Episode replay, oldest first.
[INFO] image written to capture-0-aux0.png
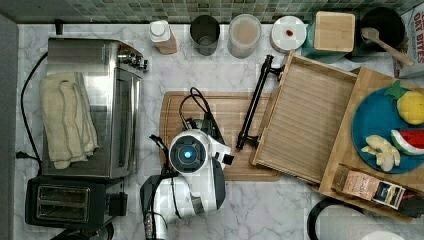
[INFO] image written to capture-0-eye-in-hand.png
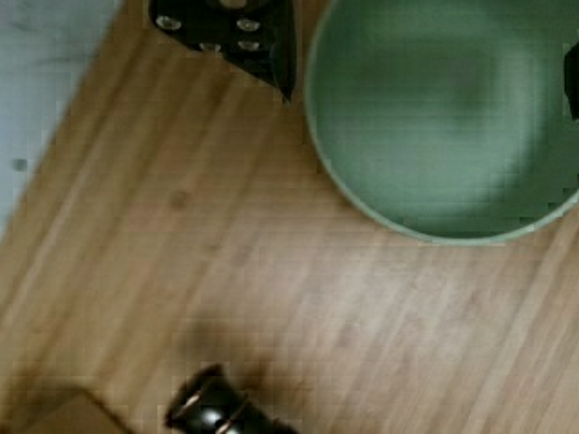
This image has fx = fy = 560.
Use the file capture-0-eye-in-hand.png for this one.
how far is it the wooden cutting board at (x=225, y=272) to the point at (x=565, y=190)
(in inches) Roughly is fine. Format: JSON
{"answer_in": 6}
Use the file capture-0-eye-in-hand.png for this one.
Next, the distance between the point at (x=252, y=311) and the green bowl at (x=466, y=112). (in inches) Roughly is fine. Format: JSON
{"answer_in": 5}
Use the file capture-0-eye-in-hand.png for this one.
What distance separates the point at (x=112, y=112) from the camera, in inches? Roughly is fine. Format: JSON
{"answer_in": 10}
